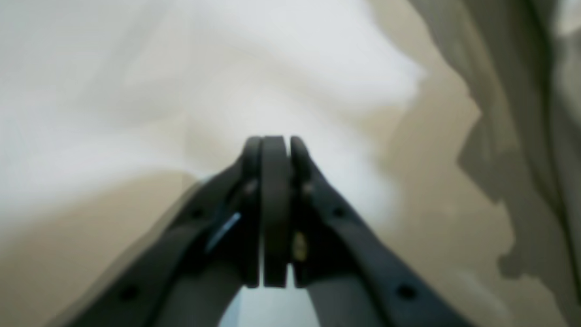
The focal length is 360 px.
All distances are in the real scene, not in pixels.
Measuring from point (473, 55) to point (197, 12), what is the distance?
141 millimetres

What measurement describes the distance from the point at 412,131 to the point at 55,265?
157 millimetres

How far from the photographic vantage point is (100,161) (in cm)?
12.4

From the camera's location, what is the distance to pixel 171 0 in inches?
5.59

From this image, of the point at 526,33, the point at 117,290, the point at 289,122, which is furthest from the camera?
the point at 526,33

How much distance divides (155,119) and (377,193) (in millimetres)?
99

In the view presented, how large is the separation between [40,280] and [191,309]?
75 mm

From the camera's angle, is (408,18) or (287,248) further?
(408,18)

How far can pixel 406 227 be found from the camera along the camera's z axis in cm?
16.4

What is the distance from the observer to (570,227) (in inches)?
7.49

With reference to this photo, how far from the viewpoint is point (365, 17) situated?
0.566ft

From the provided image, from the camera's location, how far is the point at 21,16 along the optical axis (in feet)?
0.401

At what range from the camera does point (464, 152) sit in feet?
0.595

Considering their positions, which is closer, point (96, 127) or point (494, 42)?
point (96, 127)

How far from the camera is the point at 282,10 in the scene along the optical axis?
158mm

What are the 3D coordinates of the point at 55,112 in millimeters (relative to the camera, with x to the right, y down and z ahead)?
(-83, -18, 121)

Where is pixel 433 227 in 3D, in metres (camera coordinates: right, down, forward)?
(0.067, 0.030, 0.169)

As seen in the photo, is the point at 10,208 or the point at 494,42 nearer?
the point at 10,208

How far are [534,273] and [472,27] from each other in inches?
5.17

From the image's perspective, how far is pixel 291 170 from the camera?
0.350 ft

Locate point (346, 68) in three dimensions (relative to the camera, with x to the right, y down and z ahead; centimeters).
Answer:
(2.5, -4.3, 16.5)

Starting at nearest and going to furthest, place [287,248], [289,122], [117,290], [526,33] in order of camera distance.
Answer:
[117,290], [287,248], [289,122], [526,33]
